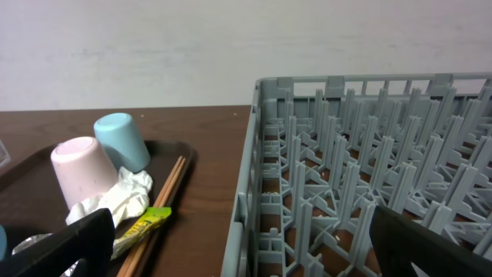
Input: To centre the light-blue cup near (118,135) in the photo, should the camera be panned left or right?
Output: left
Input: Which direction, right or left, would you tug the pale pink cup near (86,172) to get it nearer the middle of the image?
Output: right
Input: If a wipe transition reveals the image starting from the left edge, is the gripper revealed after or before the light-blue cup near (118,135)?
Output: after
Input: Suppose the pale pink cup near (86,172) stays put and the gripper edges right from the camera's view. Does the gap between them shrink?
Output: no
